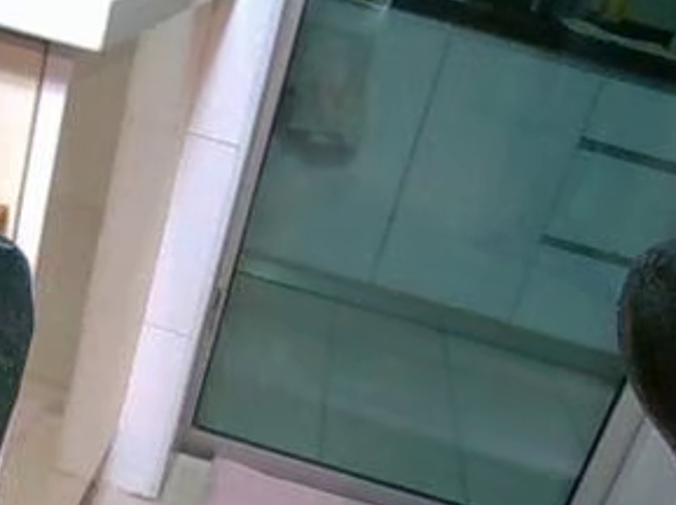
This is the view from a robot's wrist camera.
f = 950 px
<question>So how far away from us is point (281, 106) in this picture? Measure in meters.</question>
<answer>1.275 m</answer>
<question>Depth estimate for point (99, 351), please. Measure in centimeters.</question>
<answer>100.6 cm</answer>
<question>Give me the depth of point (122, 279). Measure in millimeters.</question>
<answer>1011 mm</answer>
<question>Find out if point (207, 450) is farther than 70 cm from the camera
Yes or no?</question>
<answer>yes</answer>
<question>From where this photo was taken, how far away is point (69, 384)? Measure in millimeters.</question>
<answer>920 mm</answer>
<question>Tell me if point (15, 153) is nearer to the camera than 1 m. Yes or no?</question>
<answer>yes</answer>
